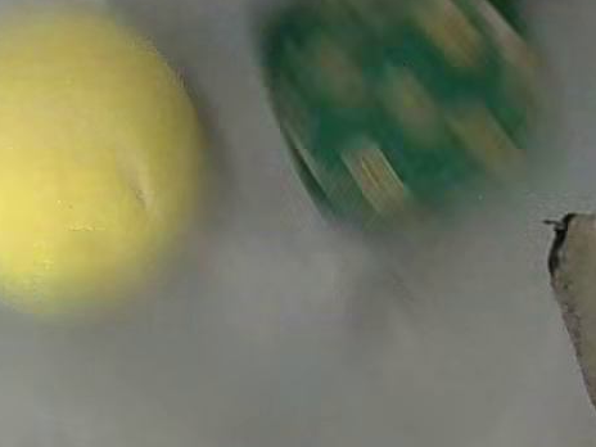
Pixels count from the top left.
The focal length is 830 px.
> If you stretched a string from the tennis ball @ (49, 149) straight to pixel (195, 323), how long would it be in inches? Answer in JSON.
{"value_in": 3.7}
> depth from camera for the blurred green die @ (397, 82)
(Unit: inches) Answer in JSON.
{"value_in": 6.4}
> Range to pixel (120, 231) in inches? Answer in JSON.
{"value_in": 6.8}
